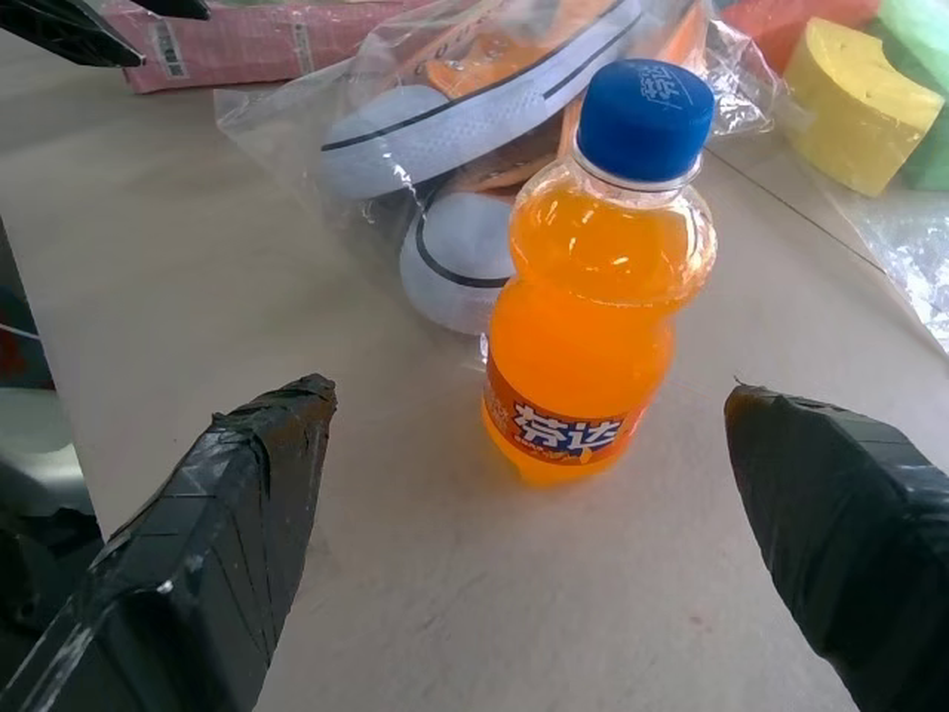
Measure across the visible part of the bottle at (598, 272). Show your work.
Actual span ~ 4.4 cm
Edges: (511, 235), (680, 307)
Span in pixels = sqrt((680 - 511)**2 + (307 - 235)**2) = 184 px
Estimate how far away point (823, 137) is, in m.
0.34
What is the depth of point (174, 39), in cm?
35.1
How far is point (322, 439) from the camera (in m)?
0.10
